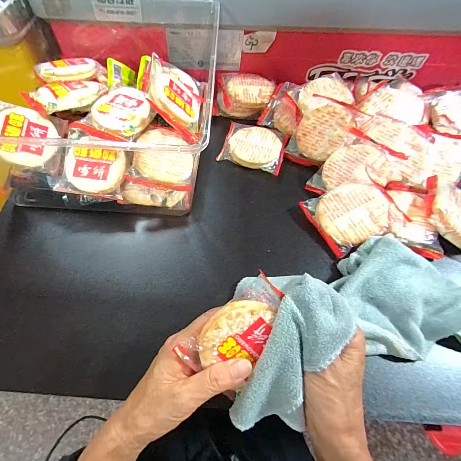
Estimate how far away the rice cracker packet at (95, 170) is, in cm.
35.0
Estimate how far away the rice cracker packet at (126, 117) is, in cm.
36.9
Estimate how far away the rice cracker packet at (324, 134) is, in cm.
40.4
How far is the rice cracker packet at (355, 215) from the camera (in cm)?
35.2
